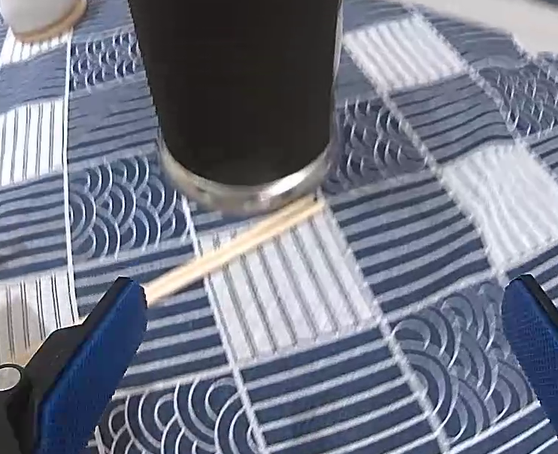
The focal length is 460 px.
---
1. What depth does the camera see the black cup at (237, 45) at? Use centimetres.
~17.9 centimeters
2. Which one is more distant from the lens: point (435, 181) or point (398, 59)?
point (398, 59)
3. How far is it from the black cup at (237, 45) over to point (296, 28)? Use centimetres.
~2.6 centimeters
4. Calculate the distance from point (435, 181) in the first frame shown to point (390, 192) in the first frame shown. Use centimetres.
~3.0 centimeters
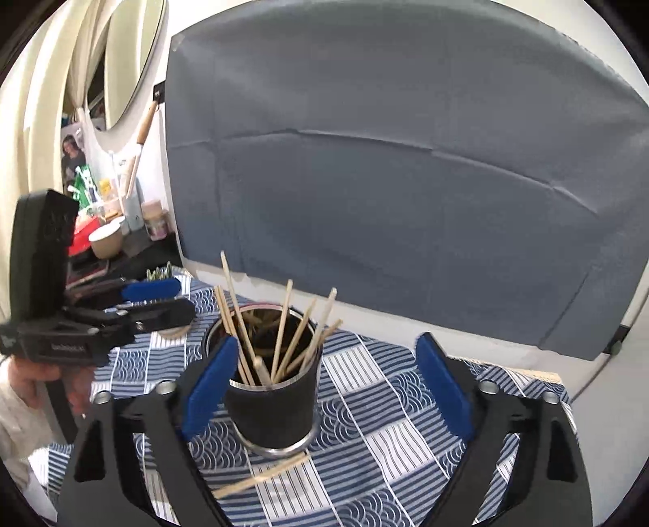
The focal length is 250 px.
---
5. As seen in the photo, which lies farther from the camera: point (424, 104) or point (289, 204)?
point (289, 204)
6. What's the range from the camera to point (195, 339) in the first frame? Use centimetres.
~22.3 centimeters
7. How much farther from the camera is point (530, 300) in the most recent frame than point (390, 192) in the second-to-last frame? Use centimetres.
7.7 centimeters
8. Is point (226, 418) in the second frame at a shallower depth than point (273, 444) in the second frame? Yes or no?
no
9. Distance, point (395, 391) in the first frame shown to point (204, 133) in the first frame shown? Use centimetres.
~15.6 centimeters
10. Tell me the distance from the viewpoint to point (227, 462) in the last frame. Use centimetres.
~22.4 centimeters
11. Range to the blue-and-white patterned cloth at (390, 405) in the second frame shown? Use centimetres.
~31.2 centimeters
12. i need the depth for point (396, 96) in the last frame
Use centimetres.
~28.7 centimeters
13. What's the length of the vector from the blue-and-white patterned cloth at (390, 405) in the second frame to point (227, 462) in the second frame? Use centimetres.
~23.6 centimeters
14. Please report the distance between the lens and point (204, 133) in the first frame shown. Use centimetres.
~22.6 centimeters
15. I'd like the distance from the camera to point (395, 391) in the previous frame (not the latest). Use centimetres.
~20.4 centimeters
